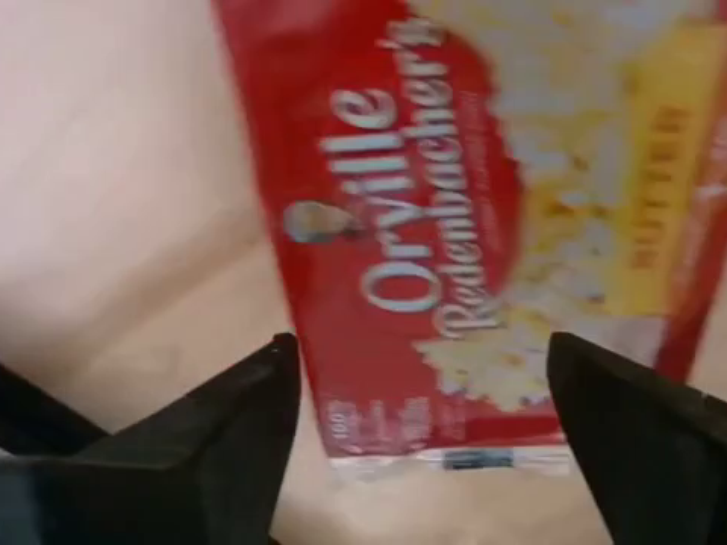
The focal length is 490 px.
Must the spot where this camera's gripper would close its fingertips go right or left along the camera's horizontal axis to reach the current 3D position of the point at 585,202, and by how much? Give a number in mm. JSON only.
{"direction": "right", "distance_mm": 32}

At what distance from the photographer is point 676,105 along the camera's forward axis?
0.299 feet

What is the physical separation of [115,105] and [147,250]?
1.40 inches

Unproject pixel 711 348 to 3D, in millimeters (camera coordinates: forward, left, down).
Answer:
(137, -101, 22)

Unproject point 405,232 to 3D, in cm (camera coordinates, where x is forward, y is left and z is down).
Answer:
(10.6, -0.9, -0.9)

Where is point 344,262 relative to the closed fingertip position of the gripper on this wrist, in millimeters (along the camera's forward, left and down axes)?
(1, 19, -22)

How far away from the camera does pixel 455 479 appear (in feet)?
0.57

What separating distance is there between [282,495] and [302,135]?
13.9cm

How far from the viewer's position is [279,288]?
13.0 cm

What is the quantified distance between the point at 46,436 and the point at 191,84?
0.383ft

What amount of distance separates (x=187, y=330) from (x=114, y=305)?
0.02 meters

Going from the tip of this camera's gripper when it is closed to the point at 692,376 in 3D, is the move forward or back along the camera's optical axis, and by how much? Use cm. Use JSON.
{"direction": "forward", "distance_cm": 3.4}

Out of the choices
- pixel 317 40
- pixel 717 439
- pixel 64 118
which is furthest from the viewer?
pixel 64 118

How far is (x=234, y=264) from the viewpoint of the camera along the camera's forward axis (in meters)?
0.13

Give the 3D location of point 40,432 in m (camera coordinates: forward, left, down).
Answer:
(0.149, 0.097, 0.048)

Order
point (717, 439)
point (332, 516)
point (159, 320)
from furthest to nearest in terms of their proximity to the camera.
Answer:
point (332, 516), point (159, 320), point (717, 439)

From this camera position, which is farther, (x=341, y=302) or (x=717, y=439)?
(x=341, y=302)

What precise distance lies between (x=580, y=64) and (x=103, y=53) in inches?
3.69

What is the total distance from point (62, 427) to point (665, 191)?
0.18m

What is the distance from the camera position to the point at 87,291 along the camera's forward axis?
13.3 cm

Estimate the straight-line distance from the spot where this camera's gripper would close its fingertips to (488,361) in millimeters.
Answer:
21

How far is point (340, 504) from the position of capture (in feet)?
0.60

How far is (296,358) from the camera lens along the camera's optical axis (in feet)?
0.33

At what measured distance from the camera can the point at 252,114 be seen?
0.311 feet

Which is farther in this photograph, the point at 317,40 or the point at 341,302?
the point at 341,302

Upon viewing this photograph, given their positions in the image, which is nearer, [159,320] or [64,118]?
[64,118]

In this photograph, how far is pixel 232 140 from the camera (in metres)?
0.11
